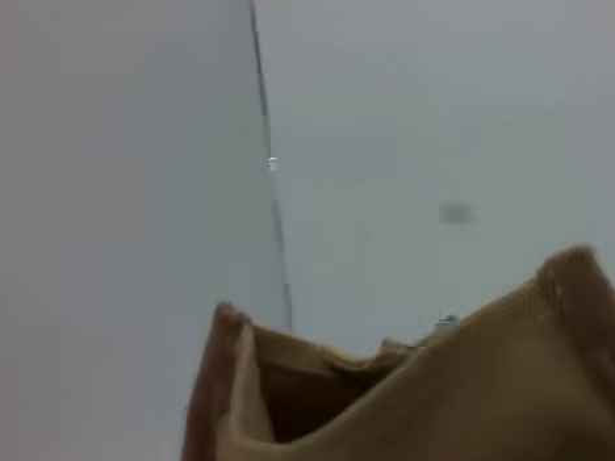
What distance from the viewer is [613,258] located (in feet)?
2.58

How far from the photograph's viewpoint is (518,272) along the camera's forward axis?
813 millimetres

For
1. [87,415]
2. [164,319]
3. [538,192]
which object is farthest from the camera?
[538,192]

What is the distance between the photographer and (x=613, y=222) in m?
0.79

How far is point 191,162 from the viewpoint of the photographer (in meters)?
0.77

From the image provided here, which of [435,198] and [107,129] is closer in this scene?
[107,129]

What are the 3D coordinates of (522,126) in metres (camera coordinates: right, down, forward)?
(0.218, -0.106, 0.817)

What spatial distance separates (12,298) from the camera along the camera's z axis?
55.6cm

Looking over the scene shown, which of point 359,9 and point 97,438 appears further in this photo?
point 359,9

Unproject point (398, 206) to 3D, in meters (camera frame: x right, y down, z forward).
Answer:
(0.097, -0.025, 0.853)

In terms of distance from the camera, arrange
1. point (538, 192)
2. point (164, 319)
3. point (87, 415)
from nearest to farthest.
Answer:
point (87, 415)
point (164, 319)
point (538, 192)

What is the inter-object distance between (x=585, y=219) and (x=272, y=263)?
32.2 cm

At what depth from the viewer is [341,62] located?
878 millimetres

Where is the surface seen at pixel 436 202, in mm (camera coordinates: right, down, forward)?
(136, -29, 841)

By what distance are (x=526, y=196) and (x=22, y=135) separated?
1.597ft

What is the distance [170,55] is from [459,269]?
0.36 meters

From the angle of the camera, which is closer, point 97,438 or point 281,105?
point 97,438

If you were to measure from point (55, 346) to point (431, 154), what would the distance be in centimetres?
44.0

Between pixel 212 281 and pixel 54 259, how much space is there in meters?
0.20

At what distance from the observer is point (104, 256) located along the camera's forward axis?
63.9 cm

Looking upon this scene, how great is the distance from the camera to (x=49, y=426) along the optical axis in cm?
56.9

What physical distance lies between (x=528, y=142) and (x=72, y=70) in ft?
1.47

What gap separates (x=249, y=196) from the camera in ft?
2.77
